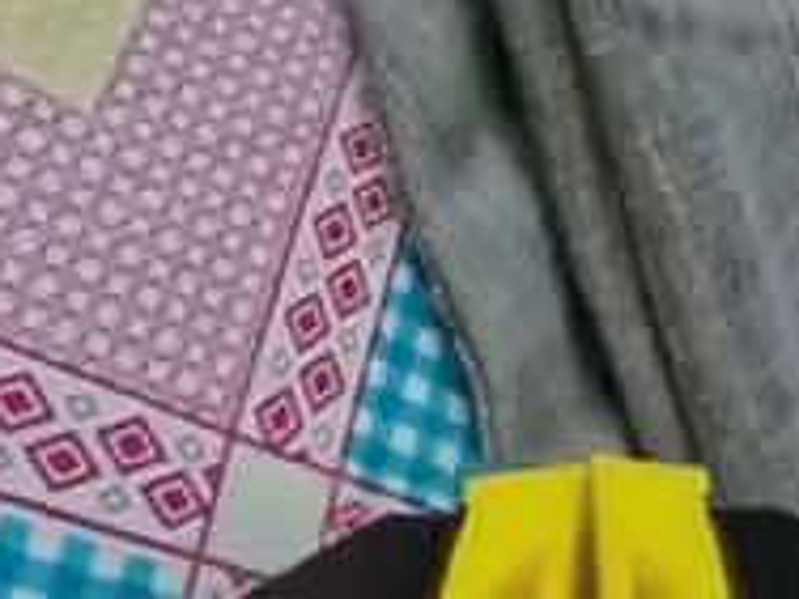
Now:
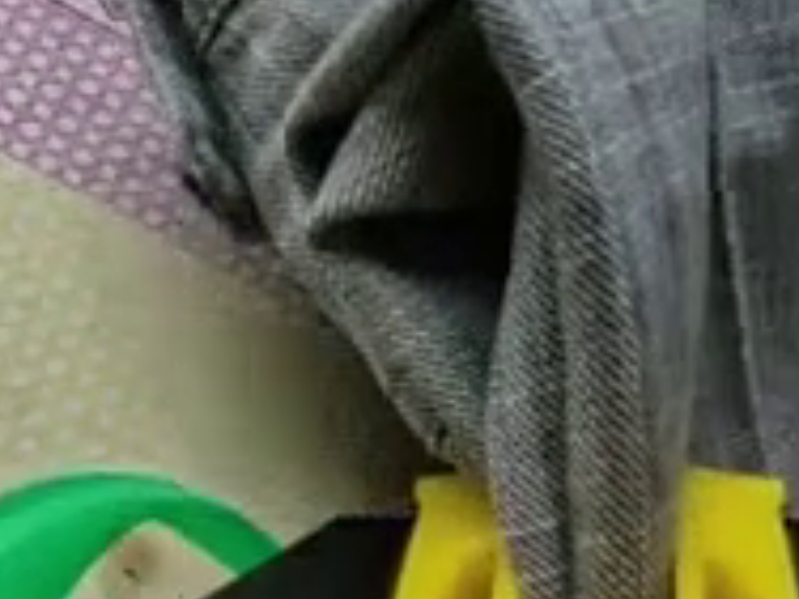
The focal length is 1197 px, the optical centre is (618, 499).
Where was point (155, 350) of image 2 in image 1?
out of view
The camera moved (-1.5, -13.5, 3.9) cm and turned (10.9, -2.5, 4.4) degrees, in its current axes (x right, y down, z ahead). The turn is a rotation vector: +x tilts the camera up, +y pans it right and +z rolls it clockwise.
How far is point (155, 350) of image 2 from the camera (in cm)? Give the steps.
Same point in image 1: out of view, so can't triangulate
Estimated depth ≈ 17.9 cm
